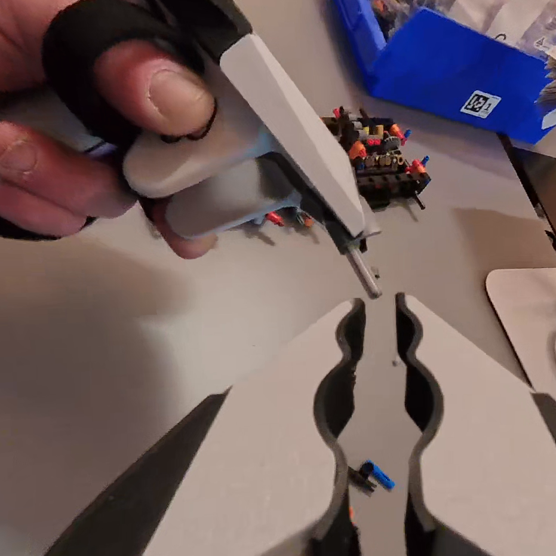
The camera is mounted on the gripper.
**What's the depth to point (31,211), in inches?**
Roughly 7.8 inches from the viewpoint.

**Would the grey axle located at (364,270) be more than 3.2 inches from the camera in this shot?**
yes

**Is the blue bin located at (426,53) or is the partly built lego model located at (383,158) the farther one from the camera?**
My answer is the blue bin.

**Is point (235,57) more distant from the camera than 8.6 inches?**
no

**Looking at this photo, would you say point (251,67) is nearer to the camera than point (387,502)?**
yes

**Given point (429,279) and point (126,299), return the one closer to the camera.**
Point (126,299) is in front.

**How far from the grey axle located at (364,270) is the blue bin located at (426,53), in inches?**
Straight line: 16.1 inches.

